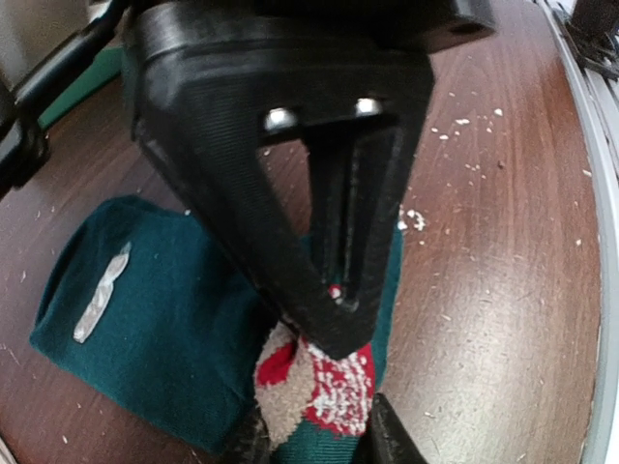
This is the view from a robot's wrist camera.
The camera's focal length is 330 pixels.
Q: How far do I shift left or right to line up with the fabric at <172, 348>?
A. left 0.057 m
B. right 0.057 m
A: A
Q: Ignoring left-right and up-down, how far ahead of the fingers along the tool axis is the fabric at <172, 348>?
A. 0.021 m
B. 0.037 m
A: A
